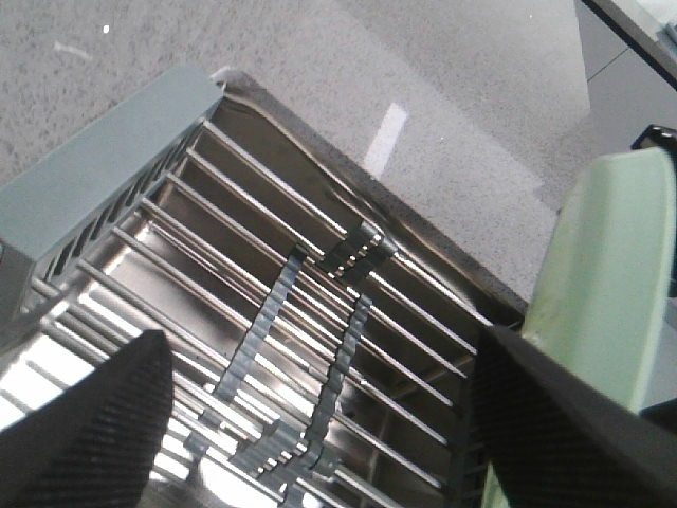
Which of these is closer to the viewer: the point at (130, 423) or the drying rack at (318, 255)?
The point at (130, 423), by the look of it.

